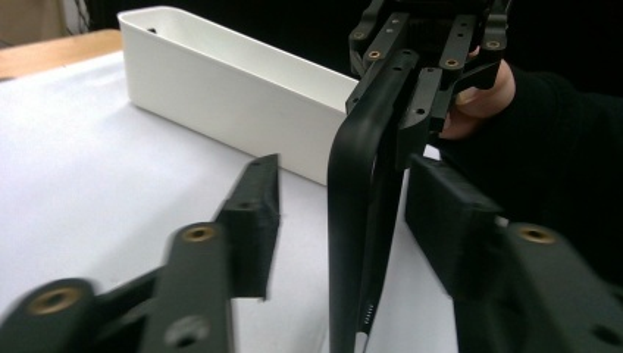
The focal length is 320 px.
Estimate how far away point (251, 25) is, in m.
1.068
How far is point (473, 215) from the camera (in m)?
0.072
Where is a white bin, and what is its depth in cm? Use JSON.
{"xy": [219, 83], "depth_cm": 31.1}
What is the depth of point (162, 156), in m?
0.315
